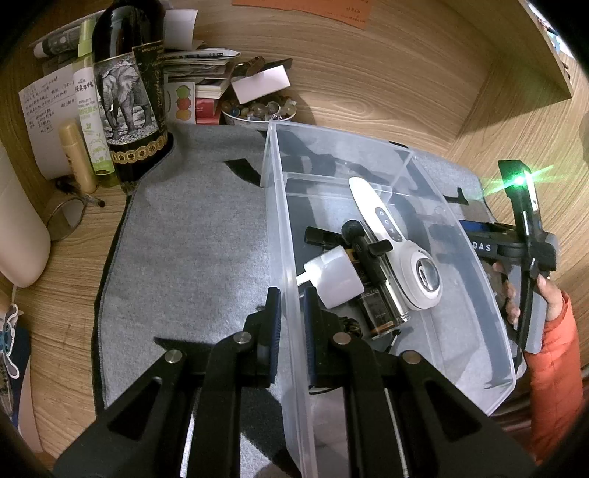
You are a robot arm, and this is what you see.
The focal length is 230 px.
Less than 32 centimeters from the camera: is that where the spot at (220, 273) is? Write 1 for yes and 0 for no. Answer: 1
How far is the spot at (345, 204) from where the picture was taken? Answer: Approx. 24.7 centimeters.
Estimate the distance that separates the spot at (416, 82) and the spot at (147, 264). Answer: Approx. 50.2 centimeters.
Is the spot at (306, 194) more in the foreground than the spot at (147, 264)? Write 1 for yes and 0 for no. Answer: 0
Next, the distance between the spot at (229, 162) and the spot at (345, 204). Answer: Approx. 14.1 centimeters.
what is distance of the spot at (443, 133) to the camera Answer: Approx. 40.6 centimeters.
